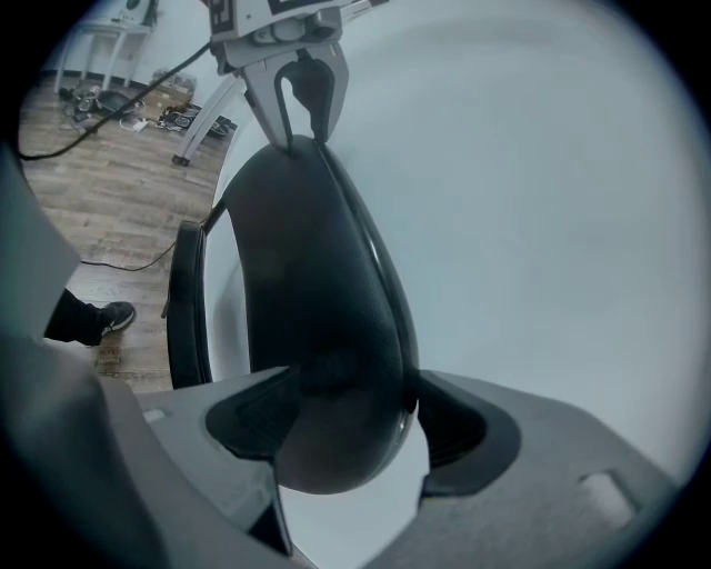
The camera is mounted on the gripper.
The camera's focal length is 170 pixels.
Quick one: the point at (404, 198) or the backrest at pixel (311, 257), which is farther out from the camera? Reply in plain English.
The point at (404, 198) is more distant.

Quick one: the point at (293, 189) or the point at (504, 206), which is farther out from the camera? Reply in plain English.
The point at (293, 189) is more distant.

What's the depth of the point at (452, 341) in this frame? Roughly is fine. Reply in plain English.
Depth: 11 cm.

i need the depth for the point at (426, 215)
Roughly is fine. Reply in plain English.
Looks like 13 cm.

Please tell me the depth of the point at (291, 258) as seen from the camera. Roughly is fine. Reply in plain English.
Maybe 13 cm.

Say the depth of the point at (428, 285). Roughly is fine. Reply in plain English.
Around 12 cm.

